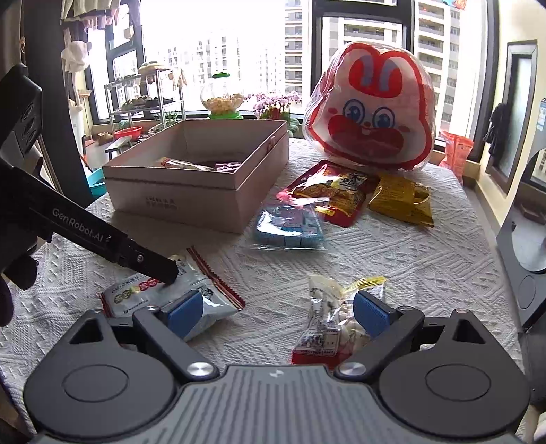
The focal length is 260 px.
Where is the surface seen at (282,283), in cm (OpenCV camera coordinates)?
(0.8, 5.0, 20.7)

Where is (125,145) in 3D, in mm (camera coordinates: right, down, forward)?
(-1258, -668, 1892)

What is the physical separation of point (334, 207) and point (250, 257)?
0.114 metres

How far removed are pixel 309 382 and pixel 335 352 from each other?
11.5cm

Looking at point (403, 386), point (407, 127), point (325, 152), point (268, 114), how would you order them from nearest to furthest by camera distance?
point (403, 386) < point (407, 127) < point (325, 152) < point (268, 114)

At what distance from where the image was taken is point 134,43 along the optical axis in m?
2.085

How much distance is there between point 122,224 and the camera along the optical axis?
0.921 feet

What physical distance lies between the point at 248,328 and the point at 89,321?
0.121 meters

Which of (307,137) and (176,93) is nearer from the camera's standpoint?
(307,137)

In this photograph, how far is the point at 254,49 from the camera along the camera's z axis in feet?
5.995

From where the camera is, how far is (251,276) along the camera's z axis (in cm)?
21.4

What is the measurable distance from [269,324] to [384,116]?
32.6 centimetres

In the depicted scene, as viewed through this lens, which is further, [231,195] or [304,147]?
[304,147]

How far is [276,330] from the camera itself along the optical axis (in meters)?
0.171

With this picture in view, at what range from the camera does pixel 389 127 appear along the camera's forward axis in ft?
1.112

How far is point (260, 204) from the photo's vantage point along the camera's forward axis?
0.300m

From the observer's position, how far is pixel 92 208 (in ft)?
1.018

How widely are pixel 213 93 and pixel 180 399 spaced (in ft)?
1.572

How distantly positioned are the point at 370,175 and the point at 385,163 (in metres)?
0.065

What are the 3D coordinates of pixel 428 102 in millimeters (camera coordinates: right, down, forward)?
(233, -183, 310)

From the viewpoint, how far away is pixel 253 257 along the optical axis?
23.3cm

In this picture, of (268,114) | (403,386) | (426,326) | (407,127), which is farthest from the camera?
(268,114)

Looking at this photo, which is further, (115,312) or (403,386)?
(115,312)
